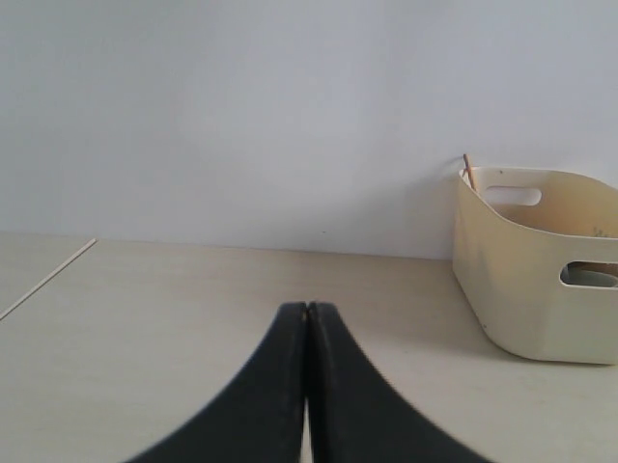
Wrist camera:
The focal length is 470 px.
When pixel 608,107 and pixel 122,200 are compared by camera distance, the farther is pixel 122,200.
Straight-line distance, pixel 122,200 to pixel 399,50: 42.6 cm.
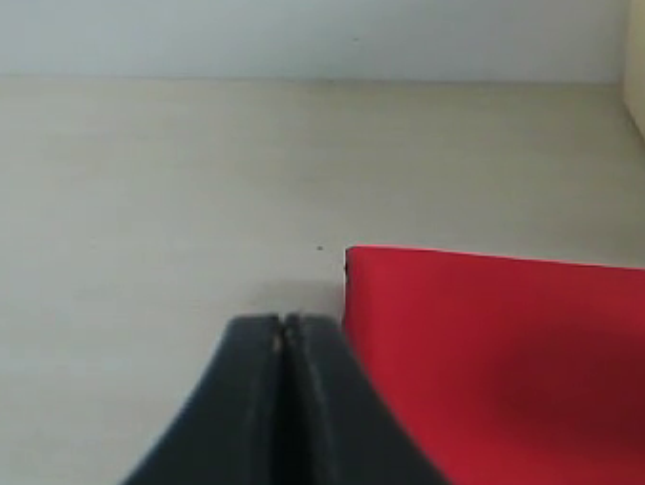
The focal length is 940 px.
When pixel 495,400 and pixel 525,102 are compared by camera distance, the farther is pixel 525,102.
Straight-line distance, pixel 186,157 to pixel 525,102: 24.6 cm.
